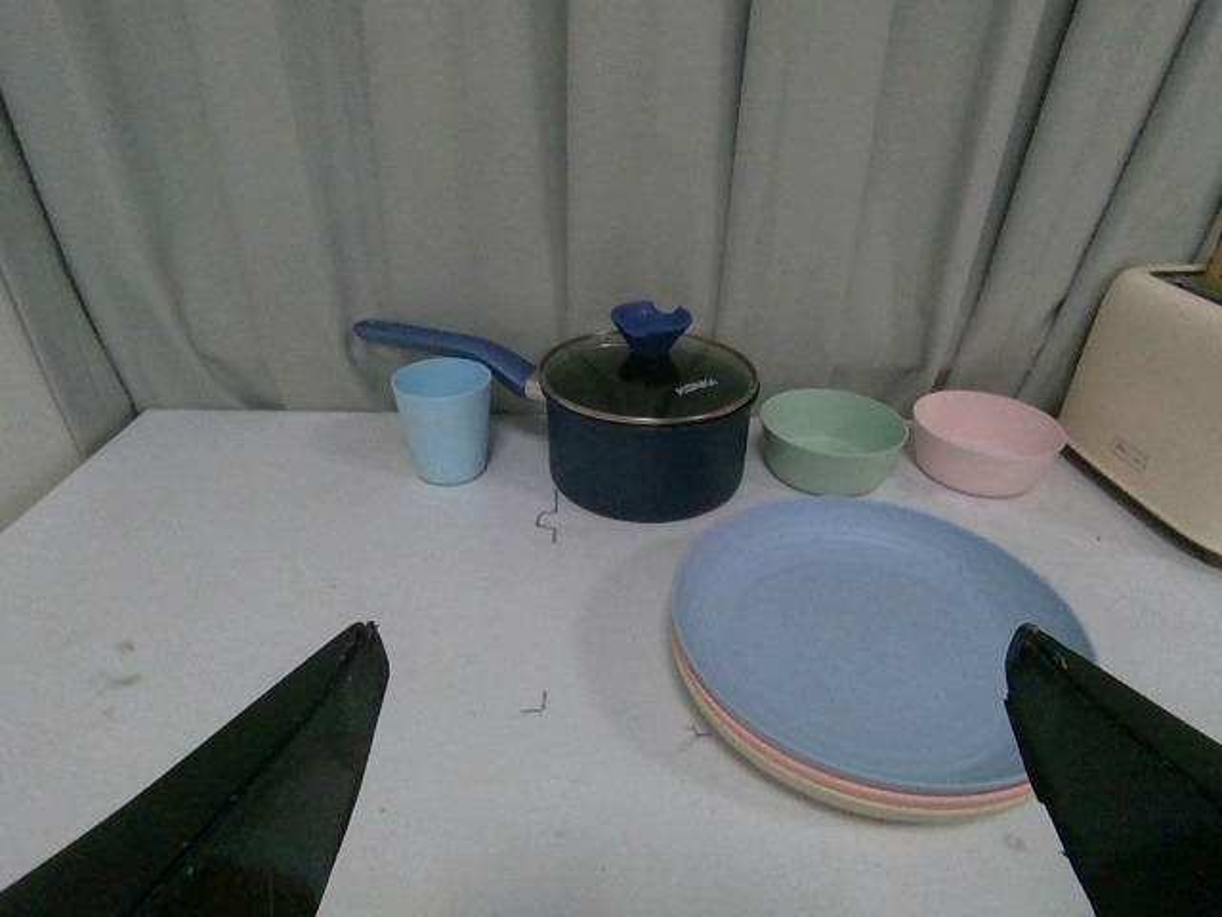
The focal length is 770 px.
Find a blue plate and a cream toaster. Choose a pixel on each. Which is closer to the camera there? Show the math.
Blue plate: at (846, 625), depth ≈ 46.2 cm
Cream toaster: at (1142, 402), depth ≈ 58.8 cm
Comparison: 46.2 < 58.8
Closer: blue plate
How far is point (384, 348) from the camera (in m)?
0.663
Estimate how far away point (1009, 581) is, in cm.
46.0
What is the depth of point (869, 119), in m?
0.550
